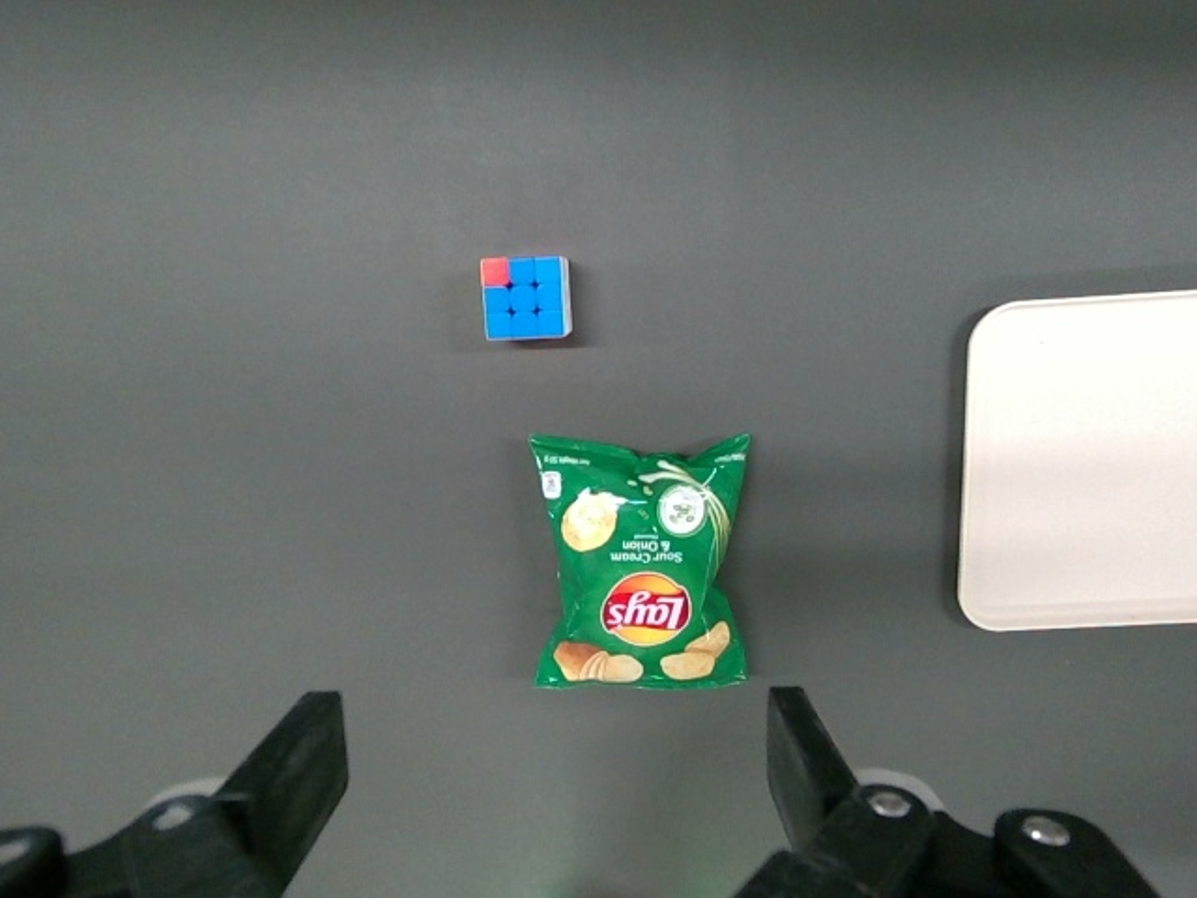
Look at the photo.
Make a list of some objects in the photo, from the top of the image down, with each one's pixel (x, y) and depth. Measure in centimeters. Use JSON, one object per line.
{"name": "rubik's cube", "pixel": [524, 298], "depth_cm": 49.2}
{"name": "white tray", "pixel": [1080, 509], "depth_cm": 56.6}
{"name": "green chip bag", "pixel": [642, 539], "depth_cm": 52.8}

